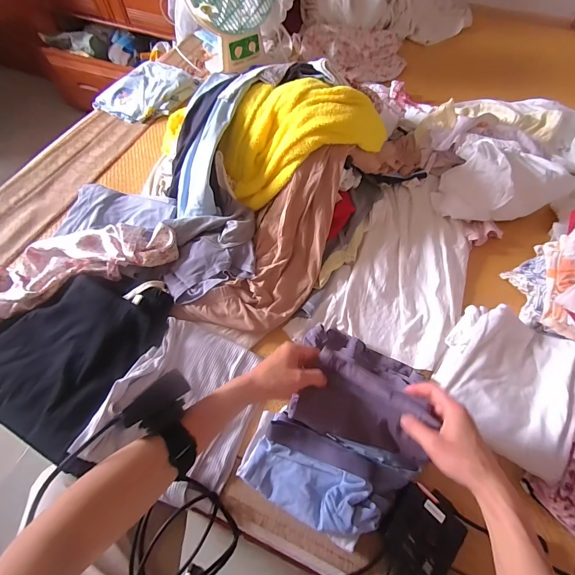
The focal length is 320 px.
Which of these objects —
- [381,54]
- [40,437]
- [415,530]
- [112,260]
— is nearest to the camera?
[415,530]

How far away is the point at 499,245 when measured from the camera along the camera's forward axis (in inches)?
26.58

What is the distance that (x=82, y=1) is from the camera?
1279mm

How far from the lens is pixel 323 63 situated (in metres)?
0.603

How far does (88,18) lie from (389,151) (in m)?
1.557

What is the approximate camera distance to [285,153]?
56.6cm

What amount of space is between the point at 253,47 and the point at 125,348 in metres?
0.928

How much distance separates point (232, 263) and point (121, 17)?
54.34 inches

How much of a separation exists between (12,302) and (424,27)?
4.647 ft

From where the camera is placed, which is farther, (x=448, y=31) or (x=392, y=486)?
(x=448, y=31)

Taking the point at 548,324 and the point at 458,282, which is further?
the point at 458,282

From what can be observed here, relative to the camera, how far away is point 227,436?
49.0 cm

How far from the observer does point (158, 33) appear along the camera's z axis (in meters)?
1.299

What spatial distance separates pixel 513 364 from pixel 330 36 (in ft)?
3.476

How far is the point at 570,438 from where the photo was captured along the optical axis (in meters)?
0.440

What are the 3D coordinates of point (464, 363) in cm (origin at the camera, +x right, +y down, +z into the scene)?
(27.0, 11.4, 49.4)

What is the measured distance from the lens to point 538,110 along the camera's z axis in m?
0.801

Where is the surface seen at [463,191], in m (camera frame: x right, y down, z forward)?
(0.360, -0.198, 0.636)

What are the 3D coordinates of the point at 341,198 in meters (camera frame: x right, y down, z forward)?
(0.112, -0.186, 0.653)

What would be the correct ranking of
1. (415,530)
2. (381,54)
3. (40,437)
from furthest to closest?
1. (381,54)
2. (40,437)
3. (415,530)

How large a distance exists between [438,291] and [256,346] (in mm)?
351

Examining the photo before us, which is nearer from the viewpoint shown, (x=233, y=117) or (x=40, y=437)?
(x=40, y=437)

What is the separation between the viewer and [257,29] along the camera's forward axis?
88.8cm
